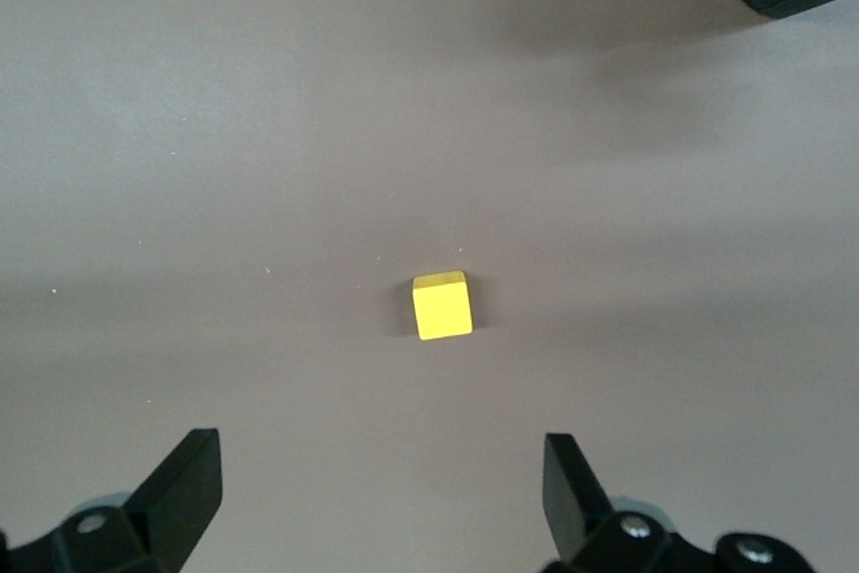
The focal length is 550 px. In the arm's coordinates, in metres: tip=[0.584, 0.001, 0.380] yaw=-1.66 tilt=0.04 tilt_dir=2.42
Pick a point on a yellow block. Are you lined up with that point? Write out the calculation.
Yellow block: pixel (440, 294)
Spot straight below the gripper: (418, 249)
Gap right in the image ≈ 0.020 m
Gap up in the image ≈ -0.034 m
Image right, in the arm's axes = (cos(yaw), sin(yaw)) = (cos(-1.66), sin(-1.66)) = (-0.089, -0.996)
Image up, in the arm's axes = (-sin(yaw), cos(yaw)) = (0.996, -0.089)
Move = gap right * image right + gap up * image up = 0.020 * (-0.089, -0.996) + (-0.034) * (0.996, -0.089) = (-0.036, -0.017) m
Target = tip + move = (0.584, 0.001) + (-0.036, -0.017) = (0.548, -0.016) m
Distance to move = sqrt((-0.036)^2 + (-0.017)^2) = 0.040 m
Lined up (within 0.02 m)? 0.040 >= 0.02, so no
